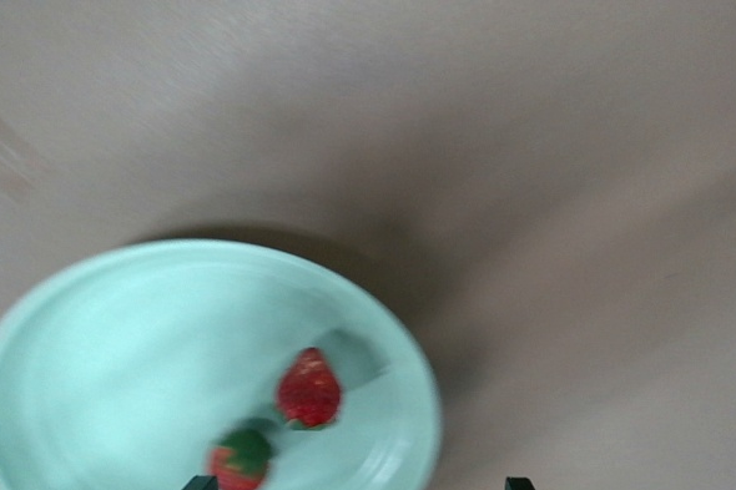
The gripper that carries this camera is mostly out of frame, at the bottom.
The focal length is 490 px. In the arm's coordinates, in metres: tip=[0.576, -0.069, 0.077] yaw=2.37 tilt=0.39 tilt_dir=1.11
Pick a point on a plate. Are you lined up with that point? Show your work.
Plate: at (150, 345)
Going straight down, the gripper lands at: (351, 363)
Offset right in the picture ~ -0.090 m
Offset up in the picture ~ 0.018 m
Picture right, in the arm's axes = (cos(yaw), sin(yaw)) = (cos(2.37), sin(2.37)) = (-0.717, 0.697)
Picture up, in the arm's axes = (-sin(yaw), cos(yaw)) = (-0.697, -0.717)
Move = offset right * picture right + offset up * picture up = -0.090 * (-0.717, 0.697) + 0.018 * (-0.697, -0.717) = (0.052, -0.076) m
Target = tip + move = (0.576, -0.069) + (0.052, -0.076) = (0.628, -0.145) m
Distance to move = sqrt(0.052**2 + (-0.076)**2) = 0.092 m
Lined up (within 0.02 m)? 0.092 >= 0.02, so no
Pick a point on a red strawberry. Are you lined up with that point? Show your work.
Red strawberry: at (308, 392)
Going straight down, the gripper lands at: (351, 363)
Offset right in the picture ~ -0.020 m
Offset up in the picture ~ 0.003 m
Picture right, in the arm's axes = (cos(yaw), sin(yaw)) = (cos(2.37), sin(2.37)) = (-0.717, 0.697)
Picture up, in the arm's axes = (-sin(yaw), cos(yaw)) = (-0.697, -0.717)
Move = offset right * picture right + offset up * picture up = -0.020 * (-0.717, 0.697) + 0.003 * (-0.697, -0.717) = (0.012, -0.016) m
Target = tip + move = (0.576, -0.069) + (0.012, -0.016) = (0.588, -0.085) m
Distance to move = sqrt(0.012**2 + (-0.016)**2) = 0.02000 m
Lined up (within 0.02 m)? 0.02000 >= 0.02, so no
